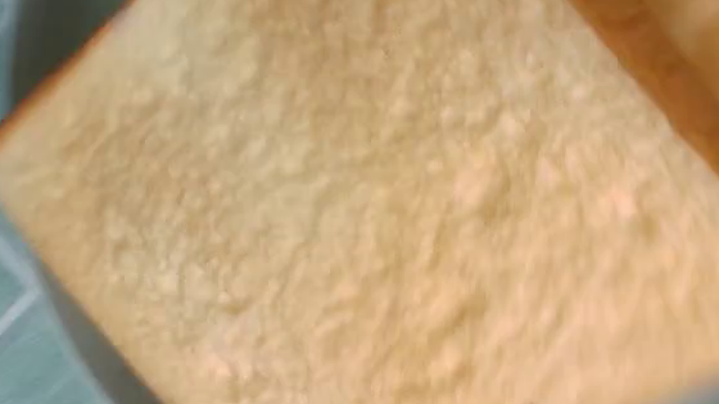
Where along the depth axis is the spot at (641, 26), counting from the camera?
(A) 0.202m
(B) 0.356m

(A) 0.202m

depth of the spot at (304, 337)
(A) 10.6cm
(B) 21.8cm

(B) 21.8cm

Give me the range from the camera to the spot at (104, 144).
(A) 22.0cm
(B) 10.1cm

(A) 22.0cm

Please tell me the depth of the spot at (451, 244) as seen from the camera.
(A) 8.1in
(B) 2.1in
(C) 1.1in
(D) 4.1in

(A) 8.1in

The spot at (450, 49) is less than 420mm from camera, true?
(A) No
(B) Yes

(B) Yes

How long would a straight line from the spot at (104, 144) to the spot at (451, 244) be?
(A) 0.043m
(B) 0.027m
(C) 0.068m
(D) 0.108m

(C) 0.068m

